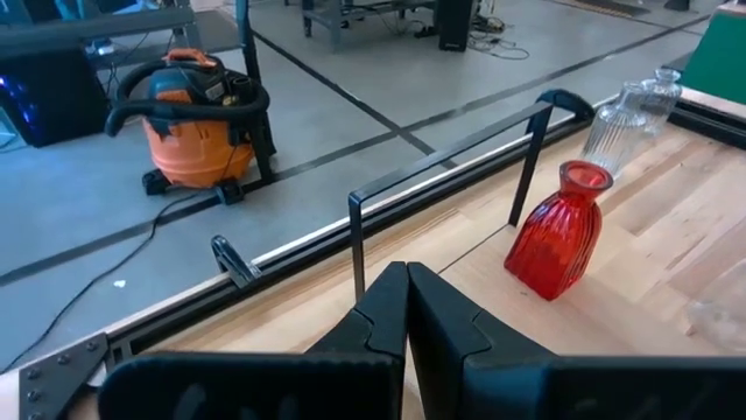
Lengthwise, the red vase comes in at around 115mm.
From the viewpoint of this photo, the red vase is 312mm away.
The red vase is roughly 54mm across.
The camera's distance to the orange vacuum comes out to 1585mm.
